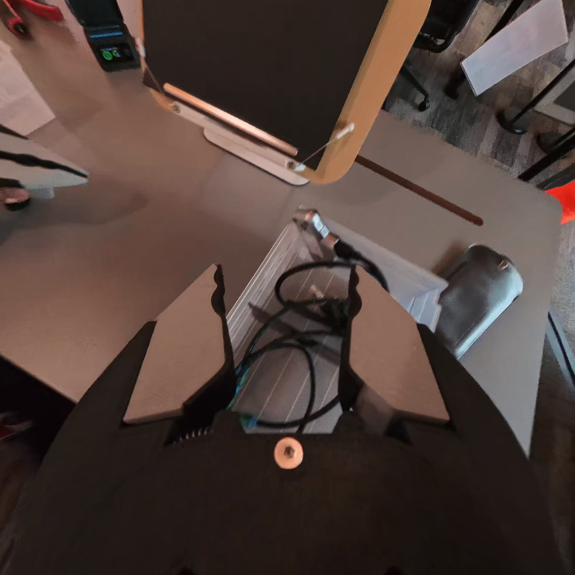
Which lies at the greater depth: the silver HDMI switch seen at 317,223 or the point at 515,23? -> point at 515,23
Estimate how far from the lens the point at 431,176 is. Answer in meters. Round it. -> 0.50
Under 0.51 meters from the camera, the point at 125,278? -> Yes
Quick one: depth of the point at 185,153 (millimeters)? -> 444
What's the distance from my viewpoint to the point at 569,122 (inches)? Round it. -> 21
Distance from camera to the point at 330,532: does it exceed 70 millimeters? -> No
